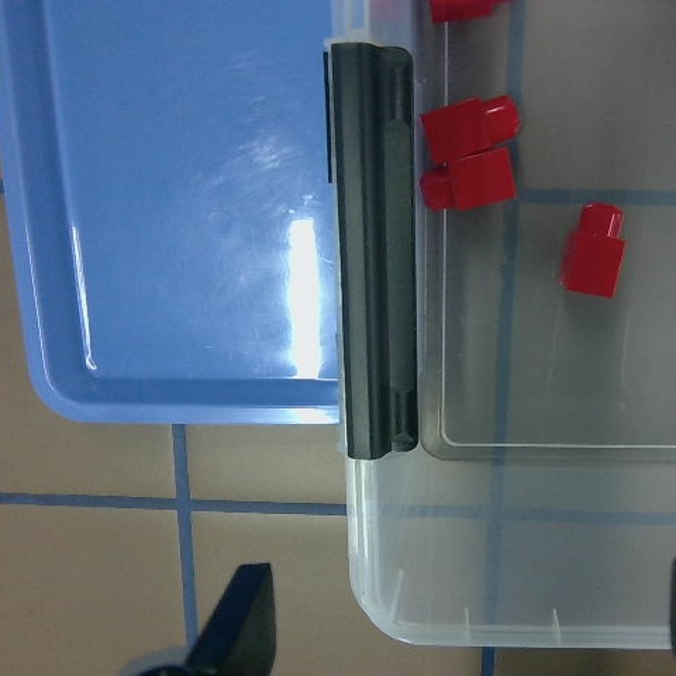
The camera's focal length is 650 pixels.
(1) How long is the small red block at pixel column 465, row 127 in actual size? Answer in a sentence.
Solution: From one end to the other, the small red block at pixel column 465, row 127 is roughly 58 mm.
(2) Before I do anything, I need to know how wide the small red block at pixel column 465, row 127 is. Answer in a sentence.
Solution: For the small red block at pixel column 465, row 127, the width is 32 mm.
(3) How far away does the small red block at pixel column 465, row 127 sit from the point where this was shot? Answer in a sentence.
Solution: The small red block at pixel column 465, row 127 sits 396 mm from the camera.
